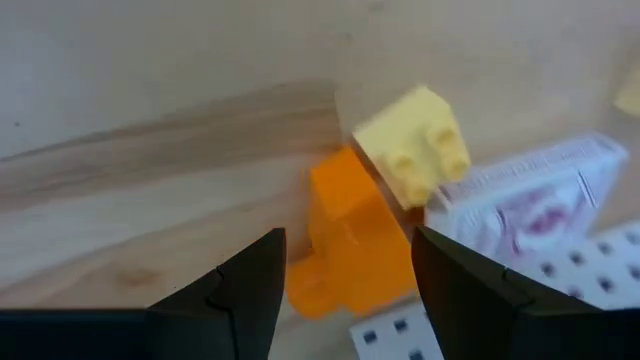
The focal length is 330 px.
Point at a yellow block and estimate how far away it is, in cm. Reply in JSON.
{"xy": [410, 140], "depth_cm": 10.7}
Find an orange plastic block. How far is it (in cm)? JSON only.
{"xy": [354, 275], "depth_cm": 12.1}
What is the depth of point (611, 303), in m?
0.178
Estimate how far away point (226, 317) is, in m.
0.055
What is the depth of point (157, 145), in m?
0.108
